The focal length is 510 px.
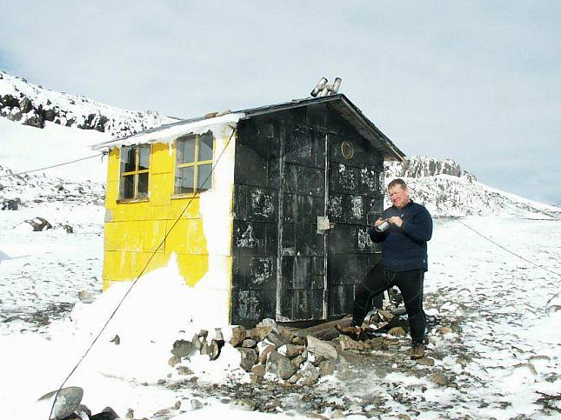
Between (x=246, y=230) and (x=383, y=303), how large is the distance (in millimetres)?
3702

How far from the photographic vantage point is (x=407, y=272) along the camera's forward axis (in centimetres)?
675

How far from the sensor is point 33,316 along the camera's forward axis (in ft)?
30.6

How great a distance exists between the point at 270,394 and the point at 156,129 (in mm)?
5436

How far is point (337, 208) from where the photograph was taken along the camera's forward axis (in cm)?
891

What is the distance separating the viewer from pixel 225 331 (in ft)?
22.7

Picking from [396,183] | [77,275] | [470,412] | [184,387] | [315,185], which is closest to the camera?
[470,412]

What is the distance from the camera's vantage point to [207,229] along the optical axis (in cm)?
765

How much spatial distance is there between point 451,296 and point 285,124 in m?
5.64

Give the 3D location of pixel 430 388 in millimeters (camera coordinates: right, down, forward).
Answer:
(1701, 2027, 5661)

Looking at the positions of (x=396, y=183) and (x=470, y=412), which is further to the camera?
(x=396, y=183)

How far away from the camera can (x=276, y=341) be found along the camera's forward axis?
6833 mm

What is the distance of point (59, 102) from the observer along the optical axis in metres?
71.6

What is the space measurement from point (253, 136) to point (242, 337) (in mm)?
2989

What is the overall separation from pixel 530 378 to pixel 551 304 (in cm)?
353

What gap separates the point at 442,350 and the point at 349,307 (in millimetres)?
2148

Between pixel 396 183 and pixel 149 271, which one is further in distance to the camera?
pixel 149 271

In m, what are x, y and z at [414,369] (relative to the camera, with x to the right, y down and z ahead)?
(1.70, 2.02, 6.33)

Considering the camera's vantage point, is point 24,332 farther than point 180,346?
Yes

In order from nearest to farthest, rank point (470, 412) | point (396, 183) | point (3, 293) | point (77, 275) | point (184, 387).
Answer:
point (470, 412) < point (184, 387) < point (396, 183) < point (3, 293) < point (77, 275)

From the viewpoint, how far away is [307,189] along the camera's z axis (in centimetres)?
844

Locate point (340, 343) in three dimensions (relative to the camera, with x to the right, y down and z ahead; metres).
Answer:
(0.87, 1.94, 7.28)

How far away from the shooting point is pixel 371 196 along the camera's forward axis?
965 cm
